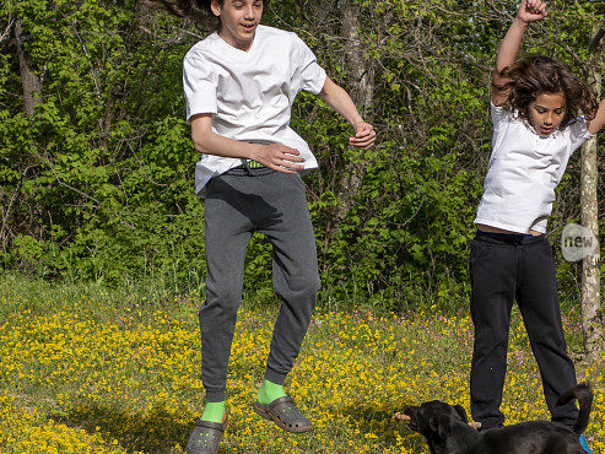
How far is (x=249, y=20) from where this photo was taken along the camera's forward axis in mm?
5314

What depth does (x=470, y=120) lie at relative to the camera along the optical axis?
12066 mm

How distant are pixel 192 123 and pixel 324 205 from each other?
7.12m

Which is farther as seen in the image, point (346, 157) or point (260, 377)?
point (346, 157)

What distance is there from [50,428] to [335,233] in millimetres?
6146

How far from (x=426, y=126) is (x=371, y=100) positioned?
1010 millimetres

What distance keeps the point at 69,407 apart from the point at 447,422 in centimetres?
376

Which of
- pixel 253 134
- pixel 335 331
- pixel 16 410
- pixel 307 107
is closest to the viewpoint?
pixel 253 134

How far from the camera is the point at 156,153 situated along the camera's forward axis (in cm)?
1384

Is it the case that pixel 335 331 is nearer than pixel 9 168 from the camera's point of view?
Yes

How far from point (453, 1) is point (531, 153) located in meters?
4.15

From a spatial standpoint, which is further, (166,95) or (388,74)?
(166,95)

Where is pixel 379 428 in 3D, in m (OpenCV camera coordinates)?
(0.57, 1.50, 7.36)

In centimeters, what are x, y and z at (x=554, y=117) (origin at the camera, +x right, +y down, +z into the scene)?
(146, -64, 575)

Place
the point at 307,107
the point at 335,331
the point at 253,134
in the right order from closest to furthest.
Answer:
the point at 253,134, the point at 335,331, the point at 307,107

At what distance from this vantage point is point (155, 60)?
15046 millimetres

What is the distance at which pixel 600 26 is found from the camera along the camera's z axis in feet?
29.5

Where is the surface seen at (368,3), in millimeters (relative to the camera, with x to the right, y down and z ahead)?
(726, -2449, 10933)

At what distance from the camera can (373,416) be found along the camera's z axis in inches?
302

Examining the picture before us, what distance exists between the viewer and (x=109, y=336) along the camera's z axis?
1002cm

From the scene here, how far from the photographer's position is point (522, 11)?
5630 mm

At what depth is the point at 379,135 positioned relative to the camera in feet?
41.6

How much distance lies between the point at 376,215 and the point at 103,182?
13.5 ft
